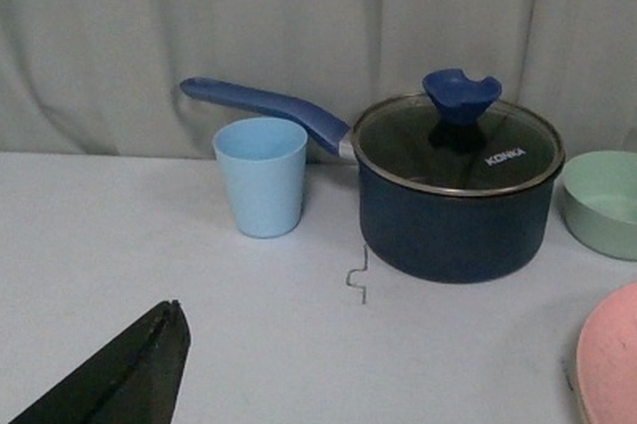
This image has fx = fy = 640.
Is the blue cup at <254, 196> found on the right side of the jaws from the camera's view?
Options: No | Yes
No
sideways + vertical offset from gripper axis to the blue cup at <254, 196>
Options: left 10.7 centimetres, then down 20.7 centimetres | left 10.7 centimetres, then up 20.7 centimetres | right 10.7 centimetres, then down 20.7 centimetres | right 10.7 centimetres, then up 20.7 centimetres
left 10.7 centimetres, then down 20.7 centimetres
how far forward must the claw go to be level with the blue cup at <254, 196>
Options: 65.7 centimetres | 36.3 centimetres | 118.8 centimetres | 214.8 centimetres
36.3 centimetres
